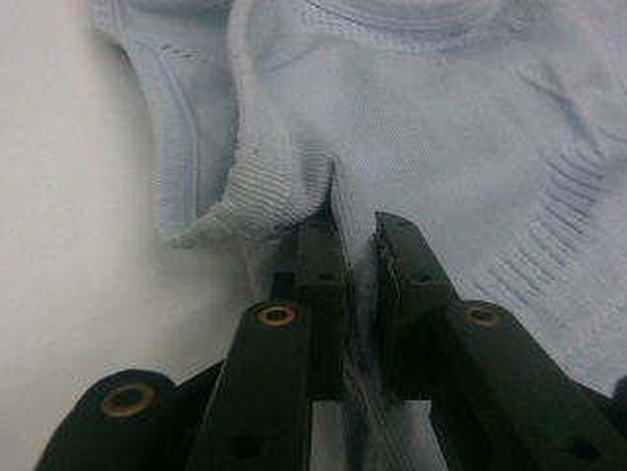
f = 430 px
For the spot at pixel column 375, row 44 and the spot at pixel column 267, row 248, whose distance to the camera is larger? The spot at pixel column 375, row 44.
how far between the spot at pixel column 343, row 207 and the spot at pixel column 541, row 159 4.5 inches.
How far off is the spot at pixel column 541, row 159 from whoever took this picture? 7.0 inches.
Which one is deeper in the image, the spot at pixel column 4, row 112 or the spot at pixel column 557, row 342? The spot at pixel column 4, row 112.
how far between the spot at pixel column 267, row 248 and the spot at pixel column 557, row 342 3.8 inches.
How far do you reckon the spot at pixel column 4, row 112 is from the spot at pixel column 563, row 177? 9.1 inches.
How far into the scene is the spot at pixel column 563, row 177, counting from the camera? 6.9 inches.
What's the depth of the spot at pixel column 343, row 207 in this frame? 4.3 inches.
